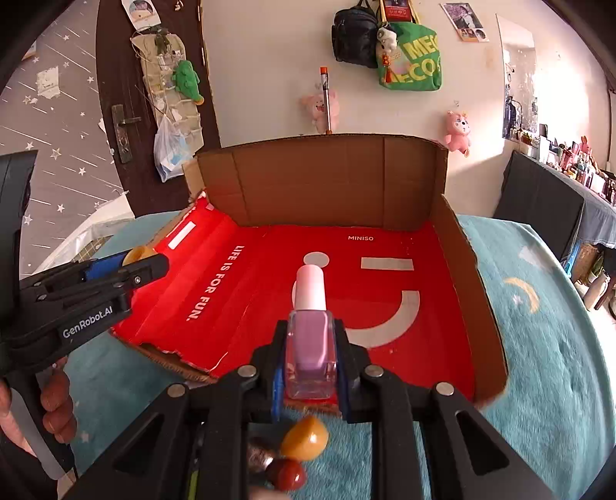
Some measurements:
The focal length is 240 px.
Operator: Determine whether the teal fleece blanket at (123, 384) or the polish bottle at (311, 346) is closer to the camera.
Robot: The polish bottle
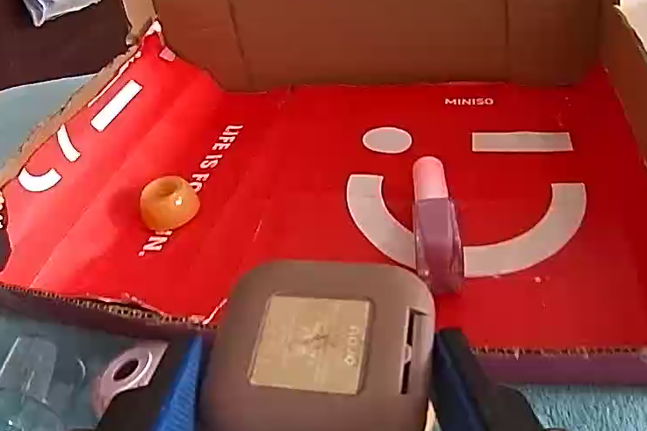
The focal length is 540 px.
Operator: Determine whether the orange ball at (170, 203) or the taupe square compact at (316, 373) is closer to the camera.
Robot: The taupe square compact
